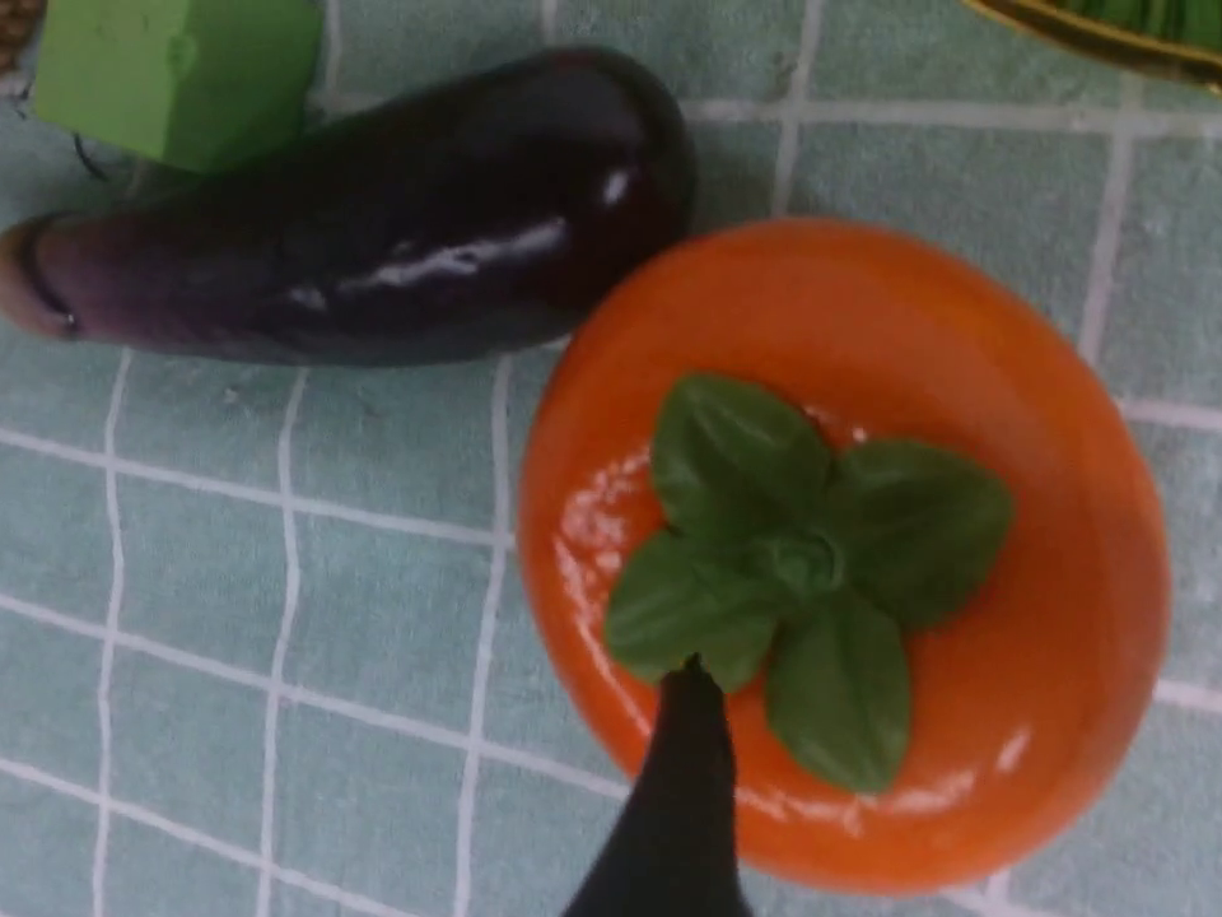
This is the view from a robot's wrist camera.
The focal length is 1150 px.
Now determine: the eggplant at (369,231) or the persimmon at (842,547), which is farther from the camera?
eggplant
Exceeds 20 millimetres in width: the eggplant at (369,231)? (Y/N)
Y
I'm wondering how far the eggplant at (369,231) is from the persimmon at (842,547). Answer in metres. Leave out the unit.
0.095
